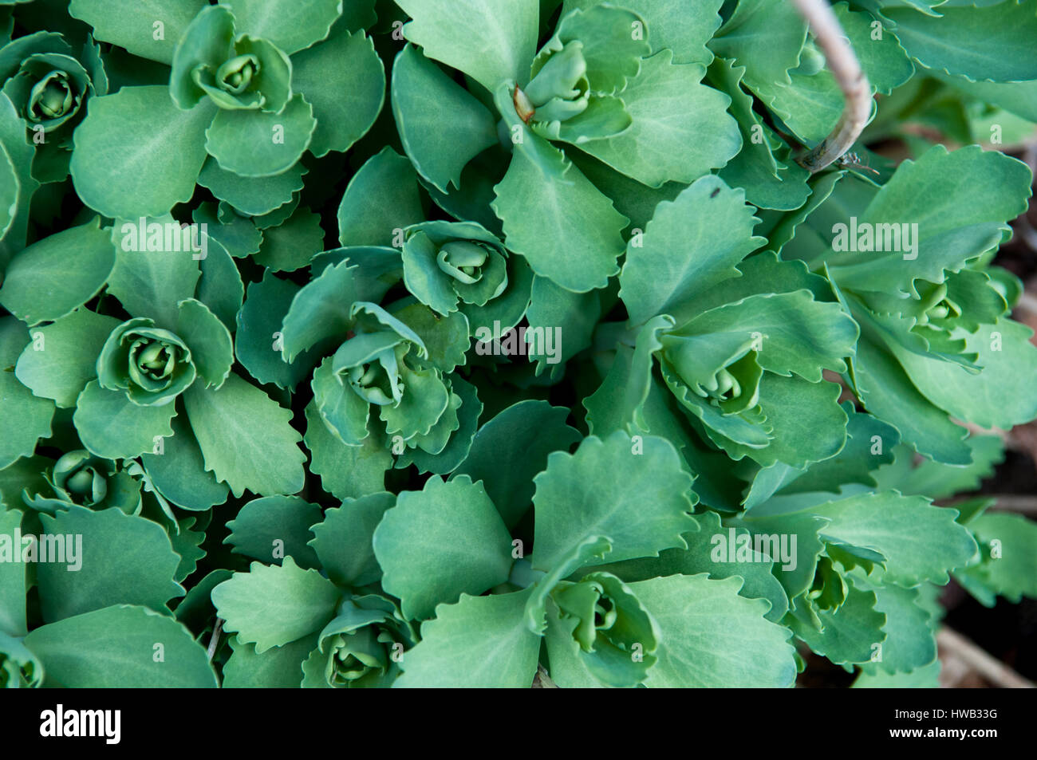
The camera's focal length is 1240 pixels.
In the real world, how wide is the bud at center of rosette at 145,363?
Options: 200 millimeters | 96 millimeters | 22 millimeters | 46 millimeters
22 millimeters
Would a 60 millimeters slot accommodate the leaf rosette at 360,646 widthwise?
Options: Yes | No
Yes
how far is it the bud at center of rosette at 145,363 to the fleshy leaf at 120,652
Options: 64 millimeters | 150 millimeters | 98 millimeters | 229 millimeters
64 millimeters
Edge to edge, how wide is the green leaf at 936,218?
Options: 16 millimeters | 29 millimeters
29 millimeters
